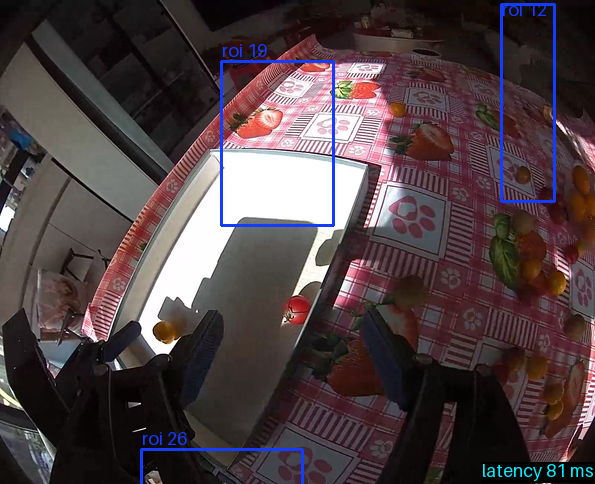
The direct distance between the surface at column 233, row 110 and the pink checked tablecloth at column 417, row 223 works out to 12.4 in.
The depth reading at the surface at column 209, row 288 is 8.7 in.
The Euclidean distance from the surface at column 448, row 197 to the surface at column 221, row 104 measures 84.2 in.
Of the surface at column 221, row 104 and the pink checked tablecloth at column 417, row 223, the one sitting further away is the surface at column 221, row 104.
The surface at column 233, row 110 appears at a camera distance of 12.1 in.
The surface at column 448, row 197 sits 7.3 in from the camera.
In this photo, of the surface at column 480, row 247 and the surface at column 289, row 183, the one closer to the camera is the surface at column 480, row 247.
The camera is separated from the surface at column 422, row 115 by 9.4 in.
